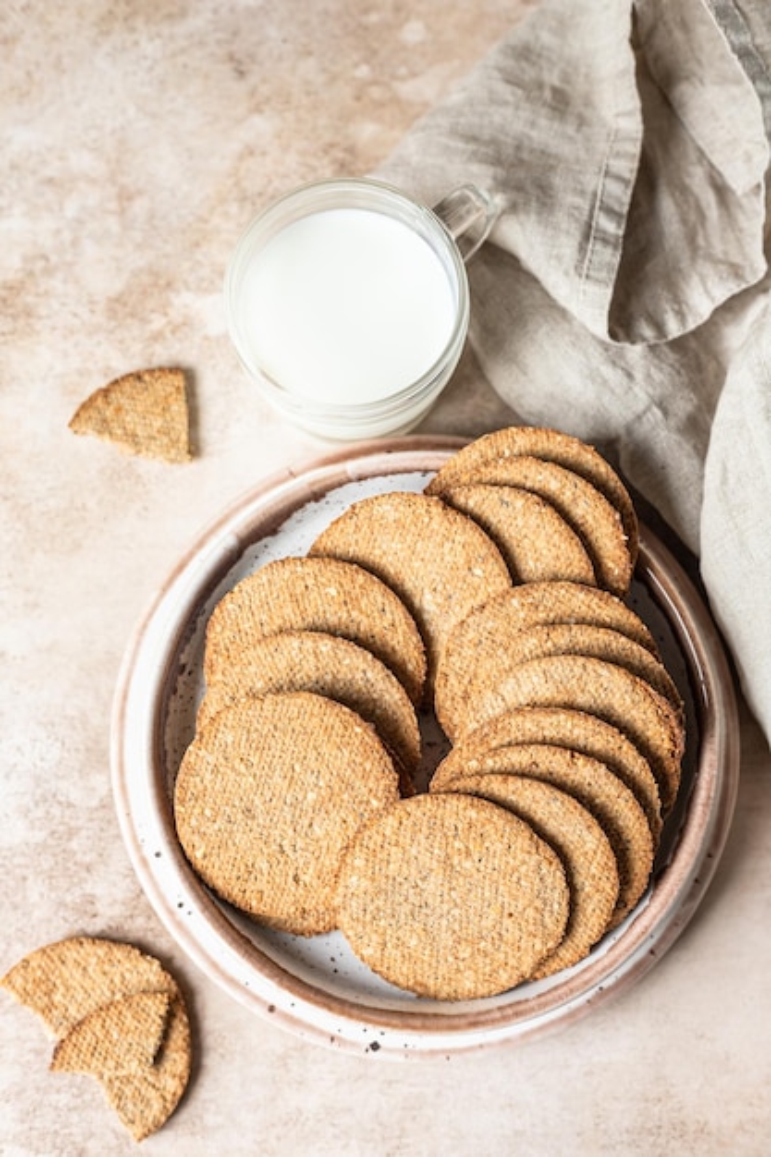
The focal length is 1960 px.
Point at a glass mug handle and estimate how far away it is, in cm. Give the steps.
Pixel: (466, 217)
Edge pixels: (465, 185), (472, 255)
Size in pixels = √((472 − 465)² + (255 − 185)²) = 70 px
True size ≈ 2.4 cm
Depth = focal length × true size / size in pixels = 1960 × 2.4 / 70 = 67.2 cm
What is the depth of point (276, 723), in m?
0.632
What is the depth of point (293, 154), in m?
0.734
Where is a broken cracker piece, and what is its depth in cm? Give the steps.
Pixel: (141, 414)
Edge pixels: (76, 411), (187, 418)
Size in pixels = √((187 − 76)² + (418 − 411)²) = 111 px
True size ≈ 4.0 cm
Depth = focal length × true size / size in pixels = 1960 × 4.0 / 111 = 70.6 cm
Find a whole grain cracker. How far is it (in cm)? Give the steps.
Pixel: (280, 803)
Edge pixels: (246, 910), (315, 695)
Size in pixels = √((315 − 246)² + (910 − 695)²) = 226 px
True size ≈ 7.3 cm
Depth = focal length × true size / size in pixels = 1960 × 7.3 / 226 = 63.3 cm
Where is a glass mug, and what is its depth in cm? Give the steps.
Pixel: (354, 302)
Edge pixels: (276, 409), (465, 185)
Size in pixels = √((465 − 276)² + (409 − 185)²) = 293 px
True size ≈ 10.0 cm
Depth = focal length × true size / size in pixels = 1960 × 10.0 / 293 = 66.9 cm
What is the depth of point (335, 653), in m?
0.640
